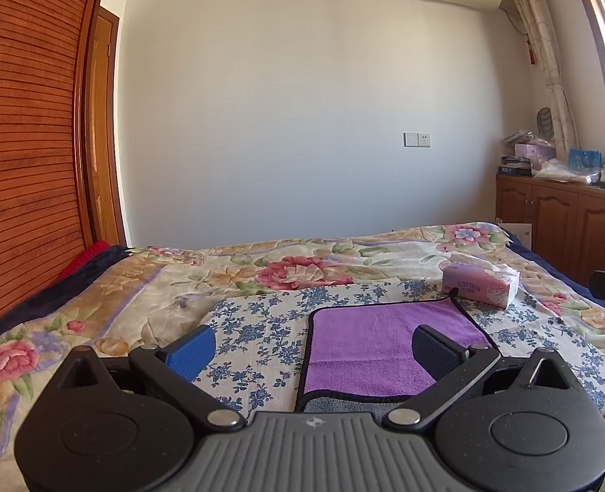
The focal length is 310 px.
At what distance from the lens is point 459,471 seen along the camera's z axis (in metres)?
0.038

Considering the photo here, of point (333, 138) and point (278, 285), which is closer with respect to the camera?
point (278, 285)

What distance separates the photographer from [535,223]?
1361 mm

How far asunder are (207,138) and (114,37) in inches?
44.36

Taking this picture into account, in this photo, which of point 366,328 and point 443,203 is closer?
point 366,328

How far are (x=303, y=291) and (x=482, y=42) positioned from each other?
2.116 meters

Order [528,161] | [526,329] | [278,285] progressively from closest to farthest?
[526,329], [278,285], [528,161]

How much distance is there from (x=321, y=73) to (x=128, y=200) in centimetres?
149.4

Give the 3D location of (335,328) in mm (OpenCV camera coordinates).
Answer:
(56, 140, 507)

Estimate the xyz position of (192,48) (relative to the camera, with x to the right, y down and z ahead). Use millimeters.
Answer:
(-720, -1266, 1577)

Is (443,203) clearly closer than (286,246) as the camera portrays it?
No

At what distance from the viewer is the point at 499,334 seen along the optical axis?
0.409 meters

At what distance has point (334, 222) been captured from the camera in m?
1.856

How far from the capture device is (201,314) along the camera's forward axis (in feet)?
2.098

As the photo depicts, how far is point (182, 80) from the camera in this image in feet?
5.357

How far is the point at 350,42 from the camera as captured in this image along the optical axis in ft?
5.142

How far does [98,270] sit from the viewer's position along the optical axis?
765 mm

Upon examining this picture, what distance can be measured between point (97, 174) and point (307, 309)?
1687 mm

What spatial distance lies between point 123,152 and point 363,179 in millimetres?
1598

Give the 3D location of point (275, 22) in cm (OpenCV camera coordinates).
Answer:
(-18.2, -139.3, 153.7)

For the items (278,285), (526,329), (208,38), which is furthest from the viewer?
(208,38)

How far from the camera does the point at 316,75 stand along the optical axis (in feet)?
5.357

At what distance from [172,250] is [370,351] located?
898 millimetres
